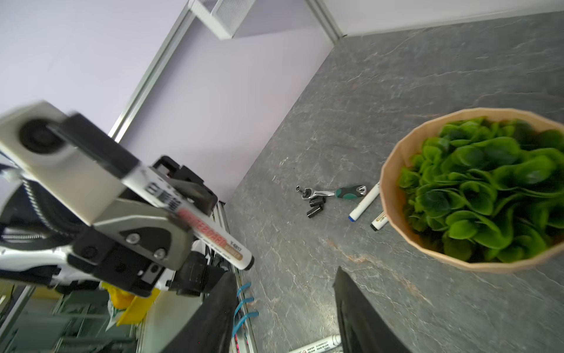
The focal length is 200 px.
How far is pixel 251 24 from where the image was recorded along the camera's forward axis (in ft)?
1.966

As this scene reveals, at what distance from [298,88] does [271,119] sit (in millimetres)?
146

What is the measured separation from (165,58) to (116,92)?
16.0 cm

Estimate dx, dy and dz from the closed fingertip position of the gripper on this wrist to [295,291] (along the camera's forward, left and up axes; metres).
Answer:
(0.287, -0.021, -0.169)

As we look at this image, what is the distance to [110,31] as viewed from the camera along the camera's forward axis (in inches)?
19.19

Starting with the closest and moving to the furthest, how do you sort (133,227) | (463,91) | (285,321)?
(133,227) < (463,91) < (285,321)

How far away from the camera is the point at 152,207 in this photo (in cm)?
11.8

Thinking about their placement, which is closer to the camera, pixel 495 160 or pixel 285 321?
pixel 495 160

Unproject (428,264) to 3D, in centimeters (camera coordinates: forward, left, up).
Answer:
(26.0, -18.7, -11.6)

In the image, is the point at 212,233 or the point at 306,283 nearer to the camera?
the point at 212,233

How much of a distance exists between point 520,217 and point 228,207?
70.0cm

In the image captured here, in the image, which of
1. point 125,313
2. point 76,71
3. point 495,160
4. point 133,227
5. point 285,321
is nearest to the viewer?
point 133,227

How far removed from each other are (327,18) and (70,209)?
0.779m

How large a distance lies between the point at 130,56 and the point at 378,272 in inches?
28.52

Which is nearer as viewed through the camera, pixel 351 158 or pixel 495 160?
pixel 495 160

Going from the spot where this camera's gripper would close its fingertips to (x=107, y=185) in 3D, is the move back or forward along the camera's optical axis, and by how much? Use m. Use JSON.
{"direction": "forward", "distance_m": 0.068}

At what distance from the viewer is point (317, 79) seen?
26.13 inches

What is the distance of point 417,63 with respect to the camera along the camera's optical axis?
40.7cm

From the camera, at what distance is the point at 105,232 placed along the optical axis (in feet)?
0.447

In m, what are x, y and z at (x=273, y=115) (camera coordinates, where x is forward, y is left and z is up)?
(0.728, 0.042, 0.187)

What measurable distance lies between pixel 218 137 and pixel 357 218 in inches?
20.60

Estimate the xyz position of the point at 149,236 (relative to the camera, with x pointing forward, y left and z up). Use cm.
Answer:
(14.2, 9.7, -4.5)

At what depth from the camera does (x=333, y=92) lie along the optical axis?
0.573 meters

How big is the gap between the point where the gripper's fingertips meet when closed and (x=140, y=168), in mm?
93

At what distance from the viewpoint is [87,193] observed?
15.1 cm

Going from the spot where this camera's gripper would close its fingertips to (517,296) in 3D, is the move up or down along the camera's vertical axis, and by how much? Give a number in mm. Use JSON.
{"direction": "down", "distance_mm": 70}

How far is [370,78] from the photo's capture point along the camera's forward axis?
1.596 feet
